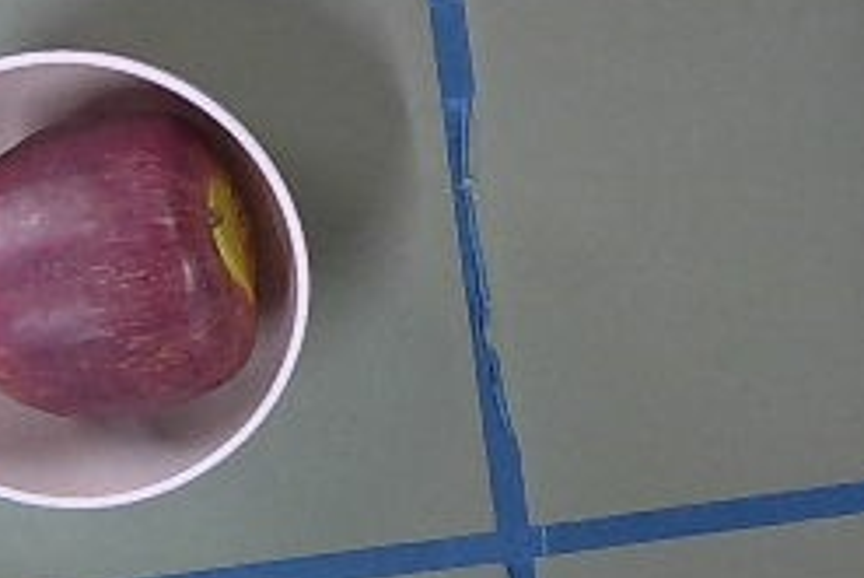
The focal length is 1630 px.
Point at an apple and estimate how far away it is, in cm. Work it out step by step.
Position in the image: (99, 239)
Endpoints: (73, 123), (126, 413)
Size in the image = sqrt((126 - 73)^2 + (413 - 123)^2) = 295 px
Real size: about 7.3 cm
Depth = focal length * real size / size in the image = 1630 * 7.3 / 295 = 40.3 cm
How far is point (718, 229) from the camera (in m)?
0.463
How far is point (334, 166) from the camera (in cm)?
46.0
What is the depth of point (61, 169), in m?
0.399
